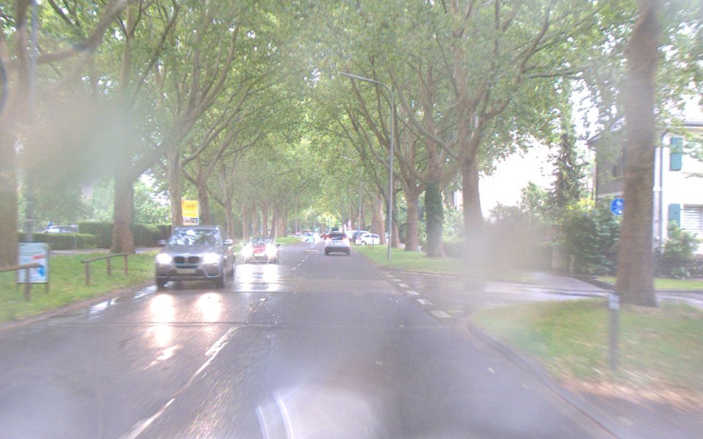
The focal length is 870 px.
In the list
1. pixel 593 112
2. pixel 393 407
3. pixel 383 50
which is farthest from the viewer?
pixel 593 112

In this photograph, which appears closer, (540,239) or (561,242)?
(561,242)

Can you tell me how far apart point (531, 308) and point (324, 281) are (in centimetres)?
1030

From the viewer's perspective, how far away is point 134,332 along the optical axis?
42.7 feet

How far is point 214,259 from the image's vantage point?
23.9 meters

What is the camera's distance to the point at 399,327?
14.0 metres

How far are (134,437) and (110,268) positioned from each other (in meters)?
21.8

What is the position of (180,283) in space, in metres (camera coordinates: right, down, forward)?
(-4.68, 1.69, 23.84)

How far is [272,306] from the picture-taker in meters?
17.5

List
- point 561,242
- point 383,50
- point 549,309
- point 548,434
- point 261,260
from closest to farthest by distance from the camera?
point 548,434 < point 549,309 < point 383,50 < point 561,242 < point 261,260

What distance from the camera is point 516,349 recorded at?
10.8m

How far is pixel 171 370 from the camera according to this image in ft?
30.8

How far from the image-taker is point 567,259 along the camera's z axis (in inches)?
1523

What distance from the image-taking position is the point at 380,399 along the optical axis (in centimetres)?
806

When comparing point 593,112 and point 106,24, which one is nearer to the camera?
point 106,24

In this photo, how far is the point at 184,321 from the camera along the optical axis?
46.7 ft

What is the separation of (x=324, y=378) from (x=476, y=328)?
16.6ft

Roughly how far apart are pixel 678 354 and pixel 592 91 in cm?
2759

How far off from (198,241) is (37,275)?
5272 mm

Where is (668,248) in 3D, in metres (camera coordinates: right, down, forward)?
(14.54, 1.29, 39.75)

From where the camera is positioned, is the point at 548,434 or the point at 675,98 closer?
the point at 548,434

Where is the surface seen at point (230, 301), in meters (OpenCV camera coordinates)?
(-2.58, 1.67, 18.63)

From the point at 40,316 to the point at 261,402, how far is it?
948cm
